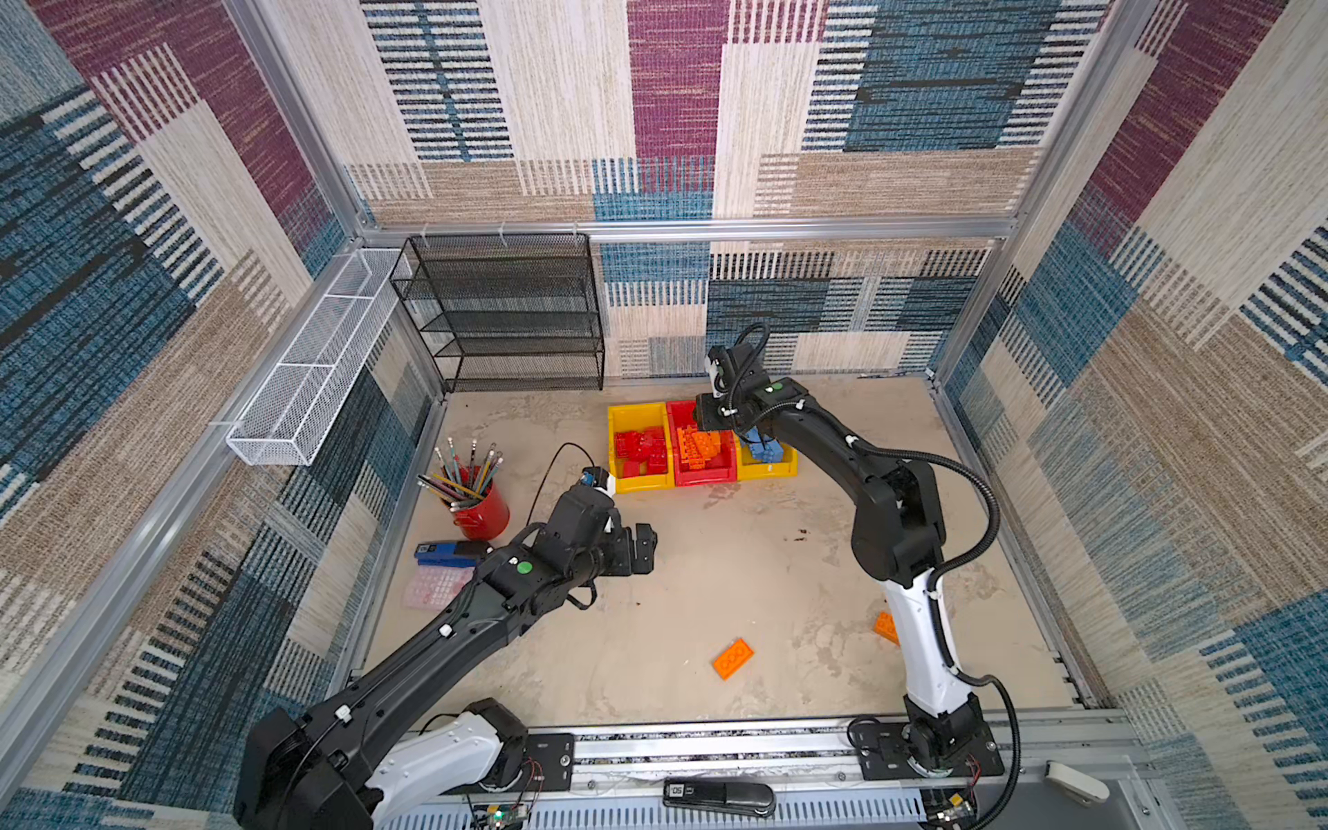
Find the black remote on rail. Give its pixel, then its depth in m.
(717, 796), 0.677 m
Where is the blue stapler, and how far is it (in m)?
(437, 554), 0.924 m
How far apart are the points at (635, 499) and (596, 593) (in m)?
0.35
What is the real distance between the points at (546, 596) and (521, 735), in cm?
26.0
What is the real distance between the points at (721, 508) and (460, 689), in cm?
61.2
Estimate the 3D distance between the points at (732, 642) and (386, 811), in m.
0.52
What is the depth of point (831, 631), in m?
0.87
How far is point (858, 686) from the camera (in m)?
0.81
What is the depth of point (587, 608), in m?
0.66
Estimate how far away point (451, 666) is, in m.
0.47
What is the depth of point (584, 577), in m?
0.63
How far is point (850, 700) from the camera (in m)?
0.80
